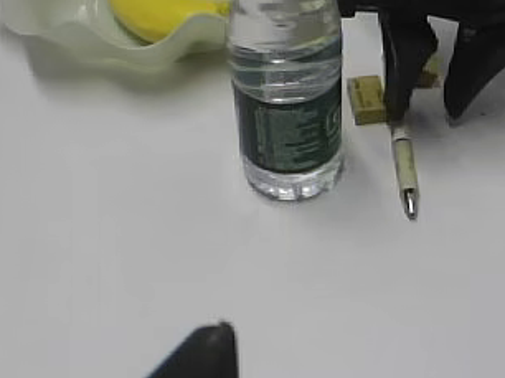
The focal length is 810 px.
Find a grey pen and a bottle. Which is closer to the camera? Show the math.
Grey pen: at (400, 136), depth ≈ 49.1 cm
Bottle: at (286, 33), depth ≈ 37.3 cm
Compare the depths: 37.3 < 49.1
Closer to the camera: bottle
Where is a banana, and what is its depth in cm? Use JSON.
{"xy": [151, 12], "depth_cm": 52.2}
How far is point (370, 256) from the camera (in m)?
0.43
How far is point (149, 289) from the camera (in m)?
0.41
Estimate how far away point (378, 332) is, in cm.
39.9
